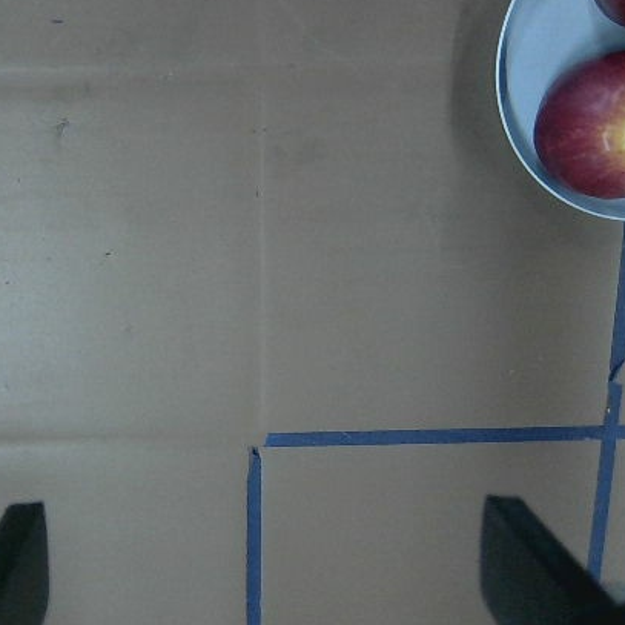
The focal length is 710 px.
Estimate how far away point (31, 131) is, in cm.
42.9
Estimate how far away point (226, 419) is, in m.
0.47
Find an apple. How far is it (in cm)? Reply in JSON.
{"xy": [615, 120], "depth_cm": 36.3}
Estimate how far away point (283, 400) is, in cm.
46.5
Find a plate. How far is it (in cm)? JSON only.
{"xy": [553, 29], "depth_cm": 41.3}
